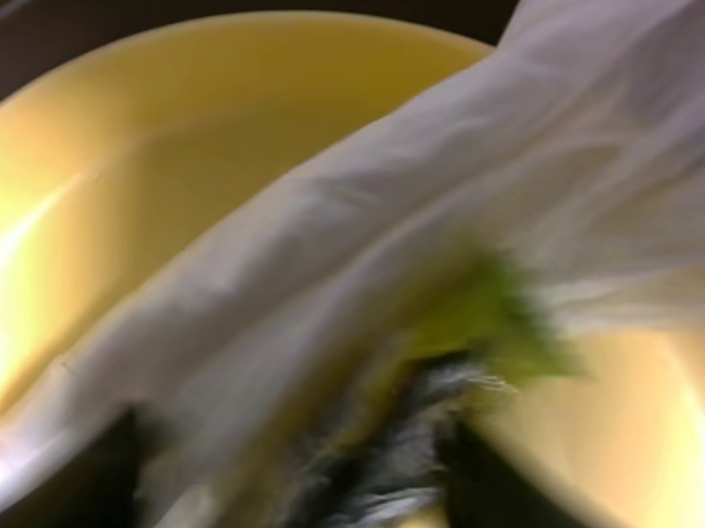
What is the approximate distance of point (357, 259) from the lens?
84mm

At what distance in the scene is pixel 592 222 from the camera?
0.08 m

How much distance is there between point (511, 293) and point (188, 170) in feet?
0.22

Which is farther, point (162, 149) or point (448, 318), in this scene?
point (162, 149)

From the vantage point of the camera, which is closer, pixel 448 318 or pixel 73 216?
pixel 448 318

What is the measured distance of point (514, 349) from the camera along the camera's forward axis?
85 millimetres

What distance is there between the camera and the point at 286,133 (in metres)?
0.10

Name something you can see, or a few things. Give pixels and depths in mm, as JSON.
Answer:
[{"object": "green-and-yellow sachet", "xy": [499, 313], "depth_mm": 84}, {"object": "crumpled white paper wrapper", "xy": [451, 209], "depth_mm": 84}, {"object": "plate", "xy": [47, 242], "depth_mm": 109}]

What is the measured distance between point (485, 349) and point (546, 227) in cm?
2.1

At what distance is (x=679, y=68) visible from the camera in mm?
100

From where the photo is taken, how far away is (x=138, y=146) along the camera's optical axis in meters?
0.11

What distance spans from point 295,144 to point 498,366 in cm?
5.6

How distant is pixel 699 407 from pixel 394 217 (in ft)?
0.20

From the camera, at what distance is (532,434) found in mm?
96

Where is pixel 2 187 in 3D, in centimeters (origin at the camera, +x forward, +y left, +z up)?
(10.5, 7.6, 1.7)

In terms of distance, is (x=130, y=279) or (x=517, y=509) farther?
(x=130, y=279)

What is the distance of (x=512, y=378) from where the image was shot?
8.7 centimetres

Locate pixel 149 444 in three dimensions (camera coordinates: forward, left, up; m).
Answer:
(0.082, 0.033, -0.029)
